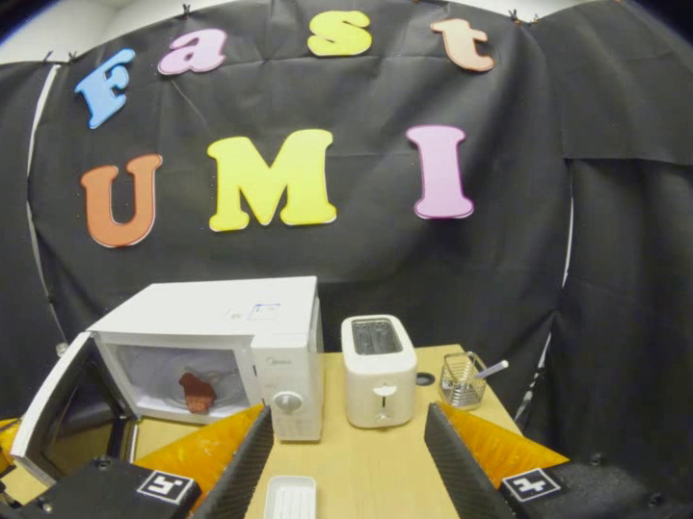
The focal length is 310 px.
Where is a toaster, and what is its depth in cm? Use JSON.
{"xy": [379, 370], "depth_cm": 47.7}
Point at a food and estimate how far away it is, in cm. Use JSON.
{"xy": [196, 391], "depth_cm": 54.8}
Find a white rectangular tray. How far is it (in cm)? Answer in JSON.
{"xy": [290, 512], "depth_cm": 32.3}
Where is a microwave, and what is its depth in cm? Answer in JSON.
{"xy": [218, 322], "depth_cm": 46.3}
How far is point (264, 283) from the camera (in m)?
0.650
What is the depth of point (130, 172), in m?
0.743
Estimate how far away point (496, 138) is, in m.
0.723
